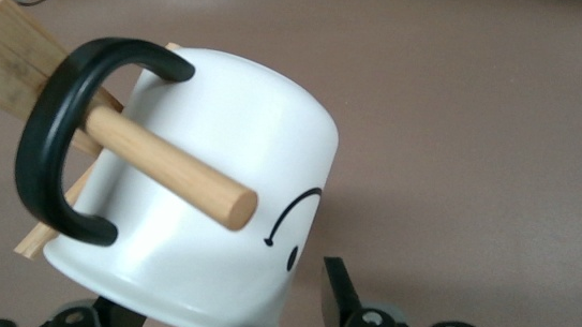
Q1. In image terms, is the black handle left of the end effector?
A1. yes

Q2. Give the lateral move that would center the gripper on the cup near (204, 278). Measure in mm.
A2. Estimate: 7 mm left.

Q3. In the wrist image, what vertical offset does the black handle have from the end effector's pointing axis in mm?
A3. Jog 72 mm up.

Q4. For alignment with the cup, how much vertical motion in the tool frame does the gripper need in mm?
A4. Offset is 21 mm up.

Q5. Could you estimate how far the black handle is from the camera in mm?
A5. Somewhere near 102 mm.

